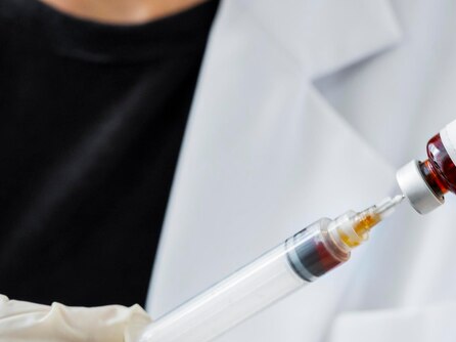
Query: Estimate the distance from the camera to the syringe.
Result: Roughly 36 centimetres
Query: How far back from the lens is the metal cap on vial?
Result: Roughly 33 centimetres
Query: What's the camera depth reading for the point at (x=147, y=74)?
Result: Roughly 43 centimetres
Query: Distance of the point at (x=244, y=169) from the lens?
Result: Roughly 42 centimetres
Query: how about the point at (x=278, y=219), is it farther than 91 centimetres from the camera
Yes or no?
Result: No
Query: Distance of the point at (x=121, y=146) from the lens?
Result: Roughly 43 centimetres
